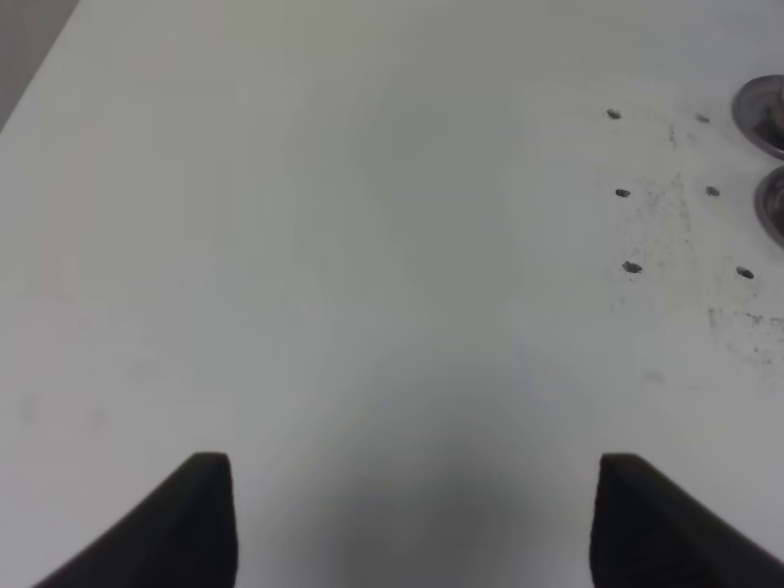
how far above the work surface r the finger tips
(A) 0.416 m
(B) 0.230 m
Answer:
(B)
